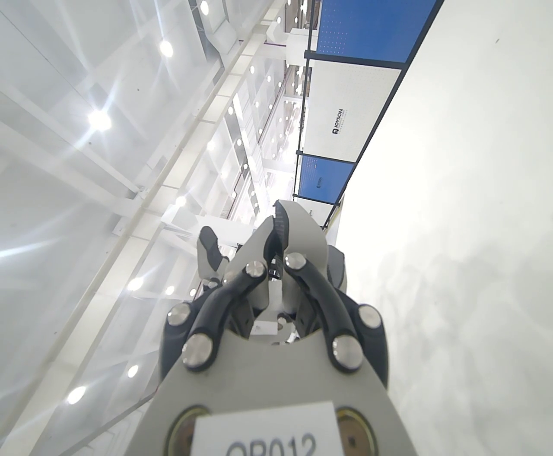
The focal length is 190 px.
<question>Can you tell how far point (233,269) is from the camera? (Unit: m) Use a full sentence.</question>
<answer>Relative to the camera, point (233,269) sits at a depth of 0.09 m.</answer>
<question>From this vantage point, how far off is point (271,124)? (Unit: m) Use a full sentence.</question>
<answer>The distance from the camera to point (271,124) is 5.62 m.</answer>
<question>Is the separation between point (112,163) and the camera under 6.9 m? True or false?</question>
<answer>True</answer>
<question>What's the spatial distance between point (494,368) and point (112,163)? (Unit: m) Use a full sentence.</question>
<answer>The direct distance between point (494,368) and point (112,163) works out to 3.91 m.</answer>
